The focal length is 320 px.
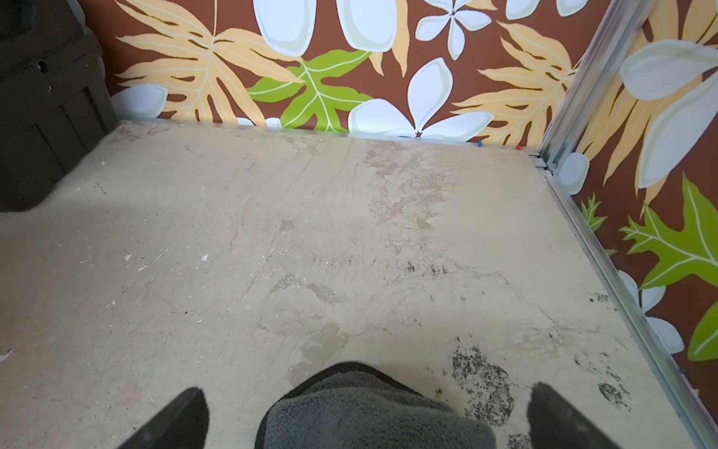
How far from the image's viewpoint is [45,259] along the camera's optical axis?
312 mm

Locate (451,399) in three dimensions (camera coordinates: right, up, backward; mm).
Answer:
(73, -127, -253)

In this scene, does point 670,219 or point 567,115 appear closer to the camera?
point 670,219

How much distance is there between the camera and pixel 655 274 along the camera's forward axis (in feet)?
1.188

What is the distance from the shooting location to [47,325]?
27.1cm

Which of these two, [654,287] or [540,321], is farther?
[654,287]

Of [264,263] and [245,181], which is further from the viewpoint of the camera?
[245,181]

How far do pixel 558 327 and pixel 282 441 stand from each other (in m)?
0.257

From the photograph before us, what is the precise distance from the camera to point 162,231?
34.4 cm

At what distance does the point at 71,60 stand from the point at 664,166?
673 mm

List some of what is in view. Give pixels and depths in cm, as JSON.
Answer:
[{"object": "cloth", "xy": [368, 437], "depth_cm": 16.1}]

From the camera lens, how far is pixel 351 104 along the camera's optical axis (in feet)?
1.648

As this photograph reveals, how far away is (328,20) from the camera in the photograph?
42.4 centimetres

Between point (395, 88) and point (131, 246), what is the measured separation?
385mm

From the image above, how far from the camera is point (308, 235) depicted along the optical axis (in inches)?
13.98

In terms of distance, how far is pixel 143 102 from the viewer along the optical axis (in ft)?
1.658

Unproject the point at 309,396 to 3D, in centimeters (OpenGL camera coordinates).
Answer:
(-3.1, -10.2, -20.9)

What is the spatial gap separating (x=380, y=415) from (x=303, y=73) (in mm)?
433
